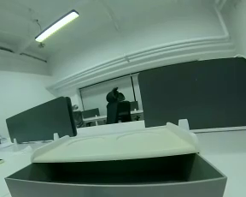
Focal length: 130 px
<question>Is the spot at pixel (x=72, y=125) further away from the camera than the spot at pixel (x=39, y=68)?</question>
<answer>Nope.</answer>
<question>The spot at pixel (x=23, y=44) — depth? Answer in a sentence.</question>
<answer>In camera coordinates, the spot at pixel (x=23, y=44) has a depth of 2.87 metres.</answer>
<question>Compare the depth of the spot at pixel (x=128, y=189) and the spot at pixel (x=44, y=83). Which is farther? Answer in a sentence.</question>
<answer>Between the spot at pixel (x=128, y=189) and the spot at pixel (x=44, y=83), the greater distance from the camera belongs to the spot at pixel (x=44, y=83).</answer>
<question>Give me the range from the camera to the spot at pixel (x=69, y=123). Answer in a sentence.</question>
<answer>The estimated depth of the spot at pixel (x=69, y=123) from the camera is 0.63 metres.</answer>
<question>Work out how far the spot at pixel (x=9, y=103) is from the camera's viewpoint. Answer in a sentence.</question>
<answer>The spot at pixel (x=9, y=103) is at a depth of 2.35 metres.</answer>
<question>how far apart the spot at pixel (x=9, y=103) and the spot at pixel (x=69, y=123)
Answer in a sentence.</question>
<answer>The distance separating the spot at pixel (x=9, y=103) and the spot at pixel (x=69, y=123) is roughly 2.95 metres.</answer>
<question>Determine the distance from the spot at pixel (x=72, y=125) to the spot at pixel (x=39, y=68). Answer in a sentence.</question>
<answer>Between the spot at pixel (x=72, y=125) and the spot at pixel (x=39, y=68), the distance is 4.00 metres.</answer>
